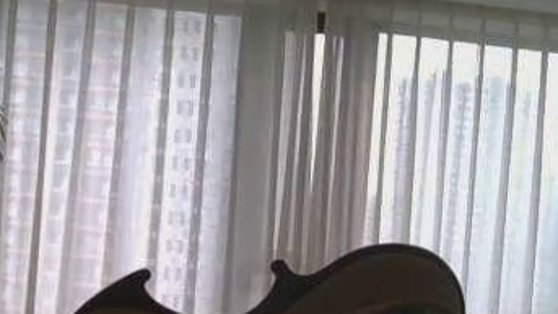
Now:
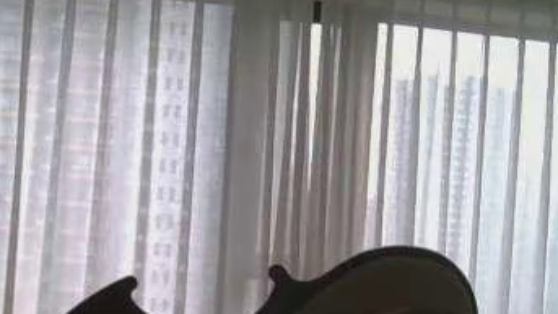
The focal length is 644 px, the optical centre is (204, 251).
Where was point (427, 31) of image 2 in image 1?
[424, 41]
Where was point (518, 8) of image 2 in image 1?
[511, 20]
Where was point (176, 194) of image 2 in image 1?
[187, 192]
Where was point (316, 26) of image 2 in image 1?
[319, 36]
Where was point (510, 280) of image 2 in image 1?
[501, 277]
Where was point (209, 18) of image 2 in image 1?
[219, 28]
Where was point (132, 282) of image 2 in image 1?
[146, 274]
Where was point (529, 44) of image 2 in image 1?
[522, 54]
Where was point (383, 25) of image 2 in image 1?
[383, 35]
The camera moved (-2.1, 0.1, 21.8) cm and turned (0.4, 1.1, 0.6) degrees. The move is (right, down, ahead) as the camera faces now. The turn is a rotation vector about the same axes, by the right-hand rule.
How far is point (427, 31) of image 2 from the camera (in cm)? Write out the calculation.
Same point in image 1: (424, 41)
Lens distortion: small
Without the rotation = (424, 41) rotated by (-0.4, -1.1, -0.6) degrees = (408, 45)
Disparity in x = 408 - 427 = -19 px
Pixels from centre = 408 - 204 = 204 px
Depth = (focal length * move right - pixels from centre * move ahead) / disparity = (644 * (-2.1) - 204 * 21.8) / (-19) = (-1352.4 - 4447.2) / (-19) = -5799.6 / (-19) = 305.2 cm
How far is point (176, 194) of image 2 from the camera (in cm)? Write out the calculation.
Same point in image 1: (187, 192)
Lens distortion: small
Without the rotation = (187, 192) rotated by (-0.4, -1.1, -0.6) degrees = (174, 197)
Disparity in y = 197 - 194 = 3 px, too small to triangulate
Depth ≈ 294.6 cm
